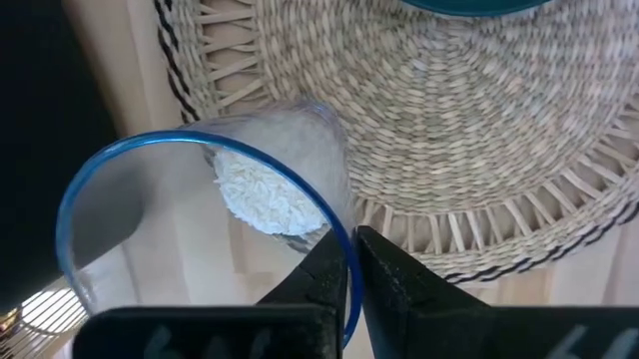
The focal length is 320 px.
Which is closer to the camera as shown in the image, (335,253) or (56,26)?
(335,253)

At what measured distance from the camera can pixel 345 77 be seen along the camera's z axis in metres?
0.22

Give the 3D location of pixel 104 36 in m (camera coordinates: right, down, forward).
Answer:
(-0.148, -0.100, 0.217)

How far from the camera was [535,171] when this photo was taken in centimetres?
22.9

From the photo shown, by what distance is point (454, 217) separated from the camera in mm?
243

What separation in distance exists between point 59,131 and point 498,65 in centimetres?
26.4

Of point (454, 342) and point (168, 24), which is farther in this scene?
point (168, 24)

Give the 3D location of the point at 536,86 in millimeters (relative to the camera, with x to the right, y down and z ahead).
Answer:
(142, -64, 212)

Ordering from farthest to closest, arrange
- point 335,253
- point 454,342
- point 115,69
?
1. point 115,69
2. point 335,253
3. point 454,342

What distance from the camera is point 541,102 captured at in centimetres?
21.5

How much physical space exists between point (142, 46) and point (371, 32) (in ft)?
0.51

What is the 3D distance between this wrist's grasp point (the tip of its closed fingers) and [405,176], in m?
0.14

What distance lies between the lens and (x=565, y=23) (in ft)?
0.66

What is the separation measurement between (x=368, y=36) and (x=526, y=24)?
99mm

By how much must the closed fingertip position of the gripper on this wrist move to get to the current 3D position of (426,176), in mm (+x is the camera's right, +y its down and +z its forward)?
(66, -24, 125)

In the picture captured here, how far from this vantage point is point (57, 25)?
0.18m

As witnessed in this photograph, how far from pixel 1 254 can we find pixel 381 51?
22.3cm

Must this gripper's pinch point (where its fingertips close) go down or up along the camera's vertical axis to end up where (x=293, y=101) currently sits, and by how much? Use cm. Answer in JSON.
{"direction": "up", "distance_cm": 7.5}

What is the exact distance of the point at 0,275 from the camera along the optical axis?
5.28 inches

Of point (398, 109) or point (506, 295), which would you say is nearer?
point (398, 109)

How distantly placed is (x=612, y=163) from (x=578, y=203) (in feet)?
0.12

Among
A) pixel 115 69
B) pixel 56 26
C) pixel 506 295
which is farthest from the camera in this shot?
pixel 506 295

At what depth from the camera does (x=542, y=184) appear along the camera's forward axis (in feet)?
0.76

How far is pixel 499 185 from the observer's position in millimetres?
233

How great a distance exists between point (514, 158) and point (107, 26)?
294 mm

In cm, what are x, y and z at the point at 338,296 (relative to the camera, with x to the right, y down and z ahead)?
(0.3, 2.3, 6.4)

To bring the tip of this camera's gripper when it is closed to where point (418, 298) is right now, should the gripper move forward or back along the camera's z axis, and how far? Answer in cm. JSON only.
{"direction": "back", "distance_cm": 4.9}
